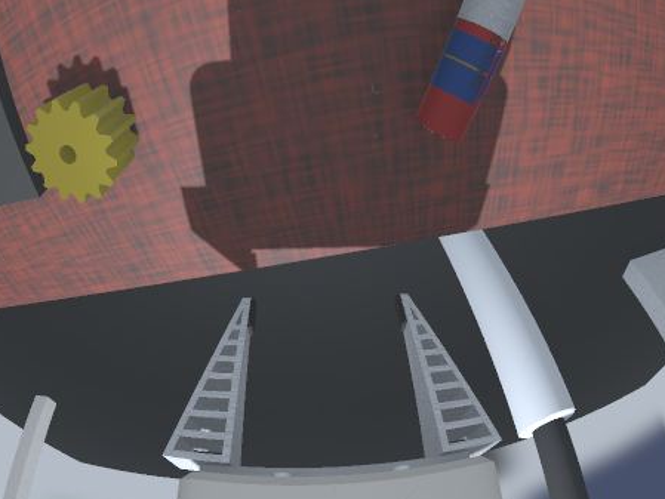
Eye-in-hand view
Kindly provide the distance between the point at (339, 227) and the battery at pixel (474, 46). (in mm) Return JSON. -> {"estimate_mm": 90}
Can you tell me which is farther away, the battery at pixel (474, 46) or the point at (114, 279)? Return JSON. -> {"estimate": "point at (114, 279)"}
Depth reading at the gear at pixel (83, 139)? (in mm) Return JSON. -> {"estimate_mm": 87}
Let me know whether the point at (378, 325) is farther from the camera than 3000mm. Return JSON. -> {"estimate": false}
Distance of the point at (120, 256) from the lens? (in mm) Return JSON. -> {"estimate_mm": 146}
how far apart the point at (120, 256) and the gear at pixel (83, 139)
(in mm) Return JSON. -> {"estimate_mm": 76}
